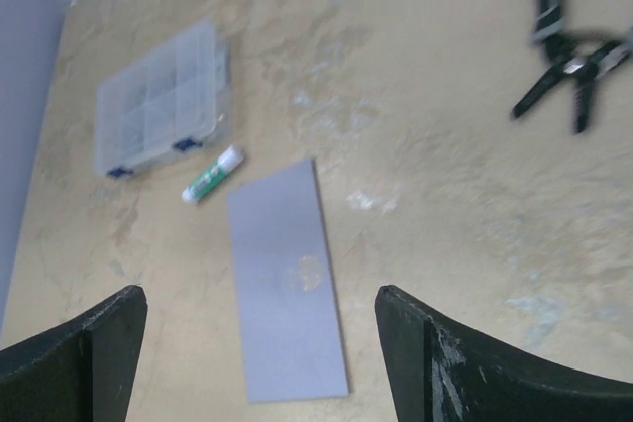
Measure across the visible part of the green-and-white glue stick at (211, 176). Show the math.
True size ≈ 8.6 cm
Edges: (186, 201), (240, 149)
Size in pixels = sqrt((240 - 186)^2 + (201 - 149)^2) = 75 px
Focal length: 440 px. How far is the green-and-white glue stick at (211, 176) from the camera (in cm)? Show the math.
Distance = focal length * true size / size in pixels = 440 * 8.6 / 75 = 50.5 cm
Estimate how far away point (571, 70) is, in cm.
30.2
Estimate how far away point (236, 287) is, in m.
0.454
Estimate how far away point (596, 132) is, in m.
0.296
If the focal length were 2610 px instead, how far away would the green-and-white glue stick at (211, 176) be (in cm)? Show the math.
Distance = focal length * true size / size in pixels = 2610 * 8.6 / 75 = 299.3 cm
